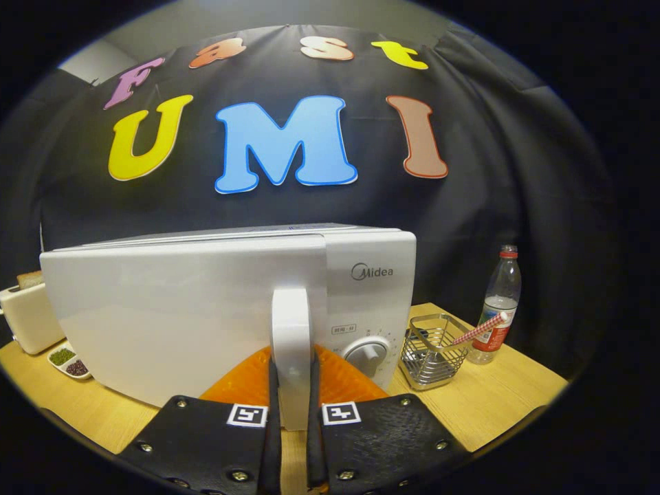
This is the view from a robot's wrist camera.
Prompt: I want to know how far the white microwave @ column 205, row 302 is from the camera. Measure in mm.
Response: 116 millimetres.

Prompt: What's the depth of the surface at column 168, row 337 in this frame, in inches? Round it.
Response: 4 inches.

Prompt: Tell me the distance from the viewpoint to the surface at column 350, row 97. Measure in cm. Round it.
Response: 48 centimetres.

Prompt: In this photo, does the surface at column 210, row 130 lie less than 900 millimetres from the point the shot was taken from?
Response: Yes.

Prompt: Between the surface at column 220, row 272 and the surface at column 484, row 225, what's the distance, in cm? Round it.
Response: 64 centimetres.

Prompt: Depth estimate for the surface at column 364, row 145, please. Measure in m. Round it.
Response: 0.49 metres.

